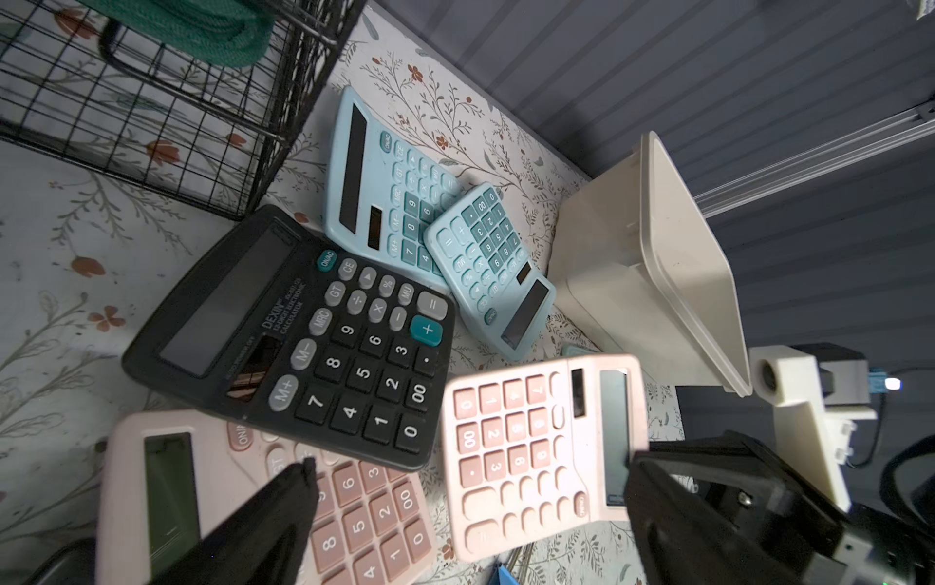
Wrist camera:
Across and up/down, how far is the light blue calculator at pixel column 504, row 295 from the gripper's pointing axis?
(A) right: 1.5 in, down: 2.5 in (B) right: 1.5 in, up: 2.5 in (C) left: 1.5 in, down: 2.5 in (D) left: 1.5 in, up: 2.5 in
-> (A)
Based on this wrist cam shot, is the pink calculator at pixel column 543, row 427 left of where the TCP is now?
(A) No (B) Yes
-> (A)
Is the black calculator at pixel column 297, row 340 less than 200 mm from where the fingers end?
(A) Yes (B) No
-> (A)
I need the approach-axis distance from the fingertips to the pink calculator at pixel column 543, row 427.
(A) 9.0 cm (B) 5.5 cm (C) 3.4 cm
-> (A)
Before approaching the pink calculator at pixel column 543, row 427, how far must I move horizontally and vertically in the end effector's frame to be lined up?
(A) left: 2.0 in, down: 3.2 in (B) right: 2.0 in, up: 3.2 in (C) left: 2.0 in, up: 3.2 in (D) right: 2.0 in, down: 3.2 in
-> (D)
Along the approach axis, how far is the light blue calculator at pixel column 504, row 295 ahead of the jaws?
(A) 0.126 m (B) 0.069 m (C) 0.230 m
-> (C)
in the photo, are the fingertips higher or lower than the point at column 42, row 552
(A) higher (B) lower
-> (A)
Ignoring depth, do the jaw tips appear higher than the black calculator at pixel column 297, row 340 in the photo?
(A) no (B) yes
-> (A)
